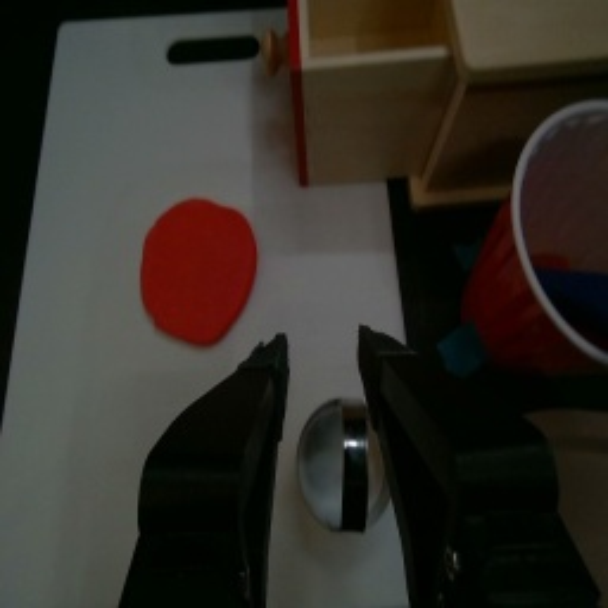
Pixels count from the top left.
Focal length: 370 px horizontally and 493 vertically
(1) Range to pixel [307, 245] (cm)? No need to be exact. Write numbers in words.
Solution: twenty-seven centimetres
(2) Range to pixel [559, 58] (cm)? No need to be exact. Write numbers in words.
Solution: eighteen centimetres
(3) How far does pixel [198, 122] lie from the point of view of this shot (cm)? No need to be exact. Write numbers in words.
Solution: thirty centimetres
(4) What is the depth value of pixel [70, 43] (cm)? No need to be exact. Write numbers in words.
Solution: thirty-two centimetres
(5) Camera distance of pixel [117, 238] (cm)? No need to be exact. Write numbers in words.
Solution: twenty-seven centimetres
